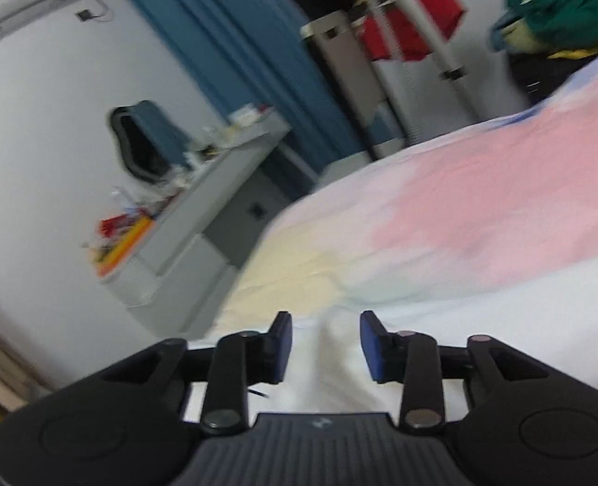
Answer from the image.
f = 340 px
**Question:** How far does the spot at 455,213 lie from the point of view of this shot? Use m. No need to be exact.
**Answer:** 0.3

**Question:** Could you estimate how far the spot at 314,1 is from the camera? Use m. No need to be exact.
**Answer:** 1.8

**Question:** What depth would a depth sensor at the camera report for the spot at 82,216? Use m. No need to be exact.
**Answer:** 1.6

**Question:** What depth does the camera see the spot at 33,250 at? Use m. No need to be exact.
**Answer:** 1.3

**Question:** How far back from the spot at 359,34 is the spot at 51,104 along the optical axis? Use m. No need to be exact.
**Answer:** 0.3

